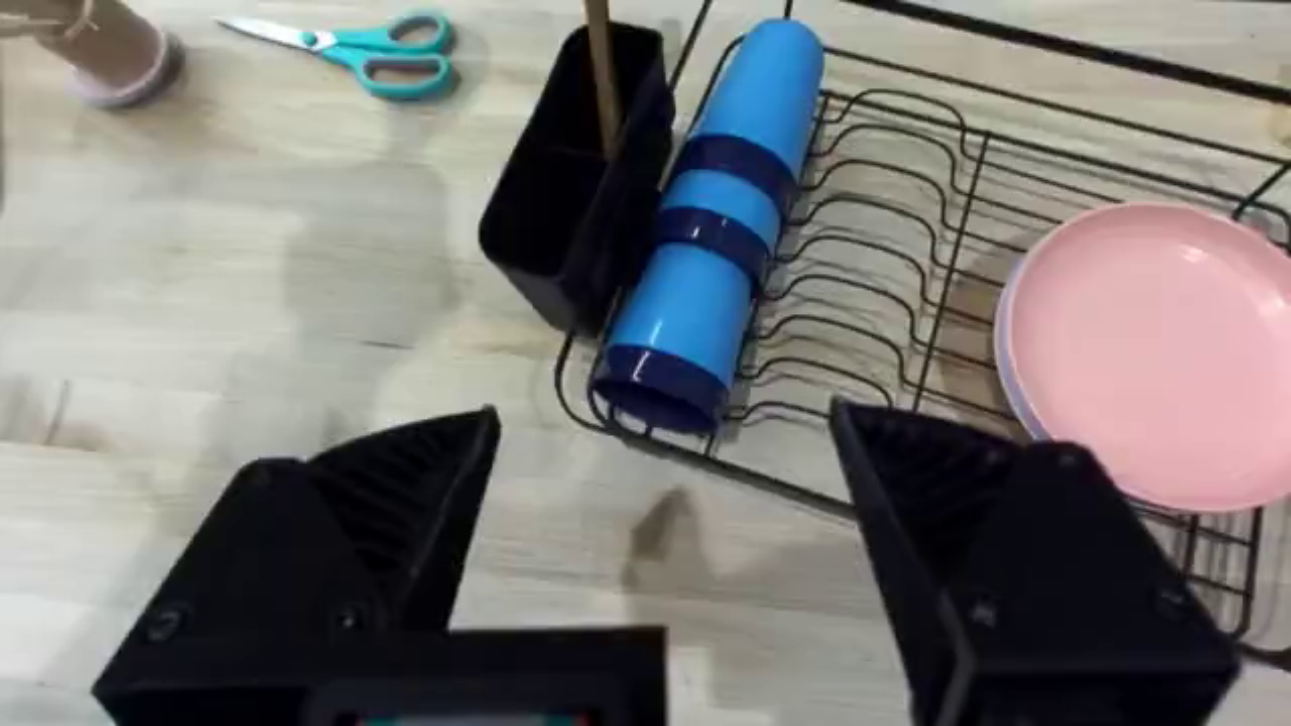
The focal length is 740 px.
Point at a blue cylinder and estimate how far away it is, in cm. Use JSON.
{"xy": [719, 222], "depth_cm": 40.7}
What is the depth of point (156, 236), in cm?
53.6
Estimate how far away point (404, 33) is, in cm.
57.8
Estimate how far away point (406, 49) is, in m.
0.56
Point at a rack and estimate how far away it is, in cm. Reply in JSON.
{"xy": [910, 192], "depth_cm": 50.5}
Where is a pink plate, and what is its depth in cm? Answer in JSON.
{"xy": [1150, 353], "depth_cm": 42.9}
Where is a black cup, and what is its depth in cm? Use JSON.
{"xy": [575, 172], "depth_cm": 41.5}
